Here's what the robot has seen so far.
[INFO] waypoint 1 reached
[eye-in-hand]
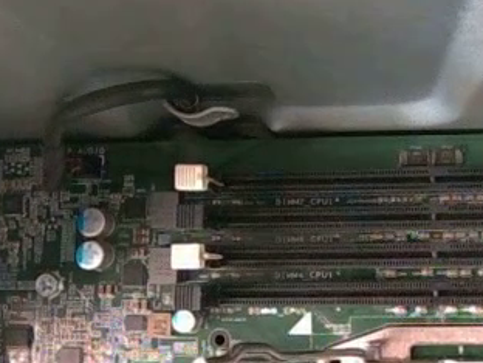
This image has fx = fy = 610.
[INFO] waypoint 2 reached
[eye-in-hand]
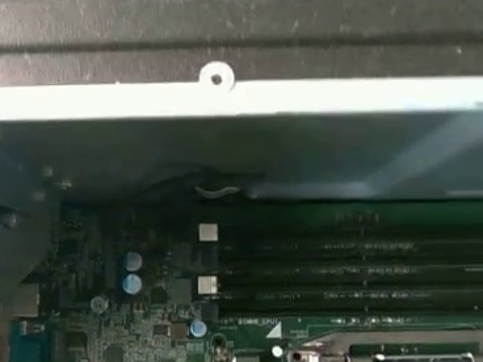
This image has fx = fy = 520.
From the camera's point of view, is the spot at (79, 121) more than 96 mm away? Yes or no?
No.
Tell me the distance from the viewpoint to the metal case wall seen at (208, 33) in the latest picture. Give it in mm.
Approx. 74 mm.
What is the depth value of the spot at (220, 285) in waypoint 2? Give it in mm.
Approx. 210 mm.
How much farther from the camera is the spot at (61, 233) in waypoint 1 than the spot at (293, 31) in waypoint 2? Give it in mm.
110 mm.
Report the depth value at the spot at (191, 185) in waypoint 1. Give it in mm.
Approx. 159 mm.
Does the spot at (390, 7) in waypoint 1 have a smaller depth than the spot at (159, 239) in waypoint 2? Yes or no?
Yes.
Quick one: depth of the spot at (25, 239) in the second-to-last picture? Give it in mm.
Approx. 187 mm.
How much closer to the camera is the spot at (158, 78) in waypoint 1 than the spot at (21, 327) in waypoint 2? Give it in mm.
59 mm.
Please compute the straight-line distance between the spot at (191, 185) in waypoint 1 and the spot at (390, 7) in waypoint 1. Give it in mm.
Approx. 76 mm.
